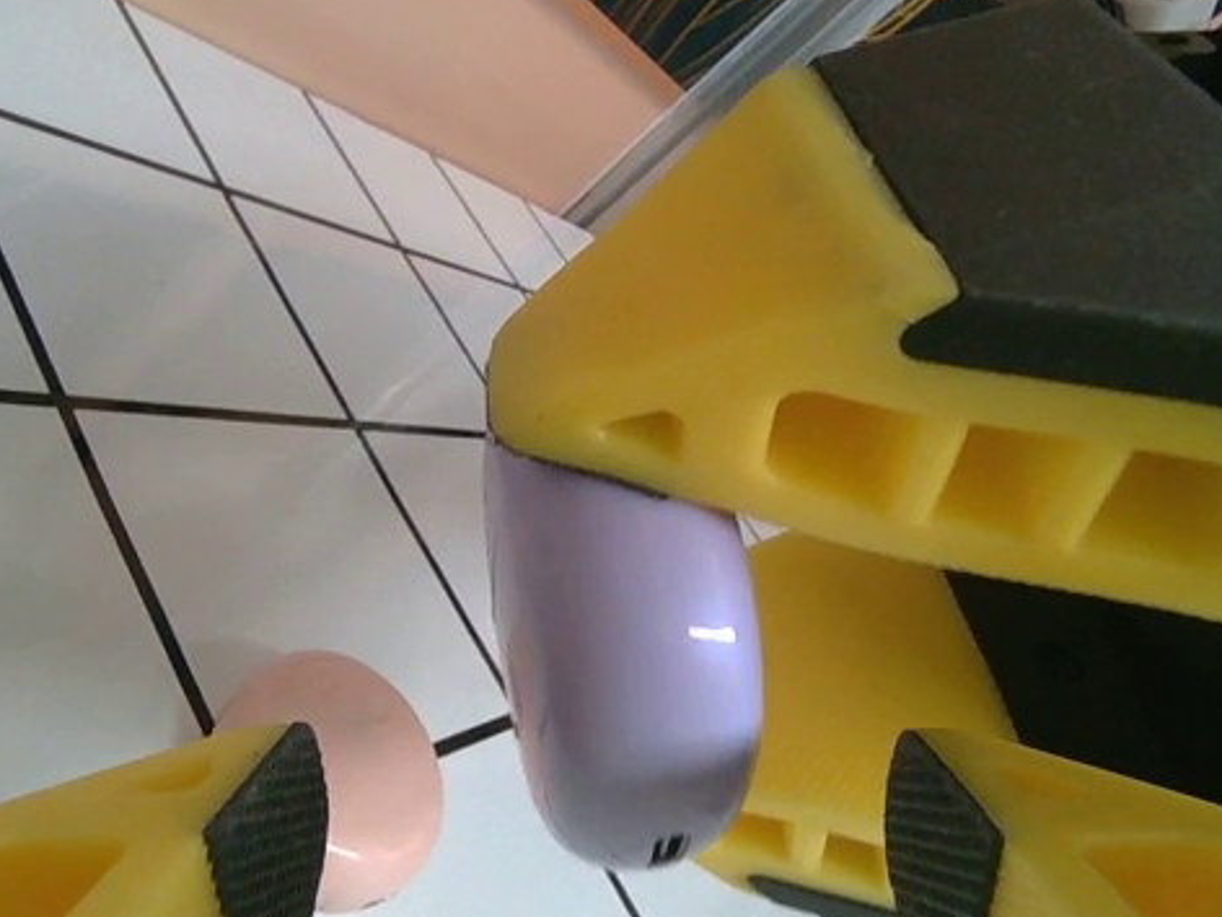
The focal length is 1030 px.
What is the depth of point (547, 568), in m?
0.085
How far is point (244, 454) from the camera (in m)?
0.261
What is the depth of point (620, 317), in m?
0.083
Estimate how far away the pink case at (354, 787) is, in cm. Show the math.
True size ≈ 4.8 cm
Opposite edges: (279, 658), (408, 880)
Apparent size = √((408 − 279)² + (880 − 658)²) = 257 px
Depth = focal length × true size / apparent size = 1030 × 4.8 / 257 = 19.2 cm
